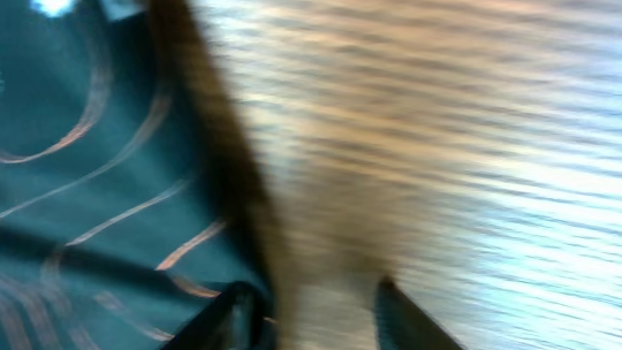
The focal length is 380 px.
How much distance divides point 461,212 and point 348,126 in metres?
0.03

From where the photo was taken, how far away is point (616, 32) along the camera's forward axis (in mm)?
61

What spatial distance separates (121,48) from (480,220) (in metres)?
0.08

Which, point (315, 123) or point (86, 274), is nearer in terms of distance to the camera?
point (315, 123)

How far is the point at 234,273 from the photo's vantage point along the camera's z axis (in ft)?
0.32

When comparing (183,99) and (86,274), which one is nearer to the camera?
(183,99)

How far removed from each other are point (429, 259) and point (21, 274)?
0.12 metres

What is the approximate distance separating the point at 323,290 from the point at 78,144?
7.0 centimetres

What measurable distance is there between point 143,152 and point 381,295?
2.54 inches

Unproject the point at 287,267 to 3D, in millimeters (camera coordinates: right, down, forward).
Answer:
(-6, 24, 98)

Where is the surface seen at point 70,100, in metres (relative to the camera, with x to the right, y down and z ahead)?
(-0.052, -0.016, 0.081)

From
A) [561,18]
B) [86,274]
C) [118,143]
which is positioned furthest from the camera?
[86,274]

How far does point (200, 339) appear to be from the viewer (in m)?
0.06

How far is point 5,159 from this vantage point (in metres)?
0.09

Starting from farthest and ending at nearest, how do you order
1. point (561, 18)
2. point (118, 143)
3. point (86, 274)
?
point (86, 274) → point (118, 143) → point (561, 18)

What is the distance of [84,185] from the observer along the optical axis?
9.2 centimetres

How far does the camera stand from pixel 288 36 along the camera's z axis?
2.80 inches

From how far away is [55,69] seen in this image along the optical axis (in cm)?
7.8

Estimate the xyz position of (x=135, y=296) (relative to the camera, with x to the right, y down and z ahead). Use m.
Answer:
(-0.051, 0.035, 0.110)

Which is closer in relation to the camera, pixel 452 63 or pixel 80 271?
pixel 452 63

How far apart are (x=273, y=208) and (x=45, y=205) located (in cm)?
6.2

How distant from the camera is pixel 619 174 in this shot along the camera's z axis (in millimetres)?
72

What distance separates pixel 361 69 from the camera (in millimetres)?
72
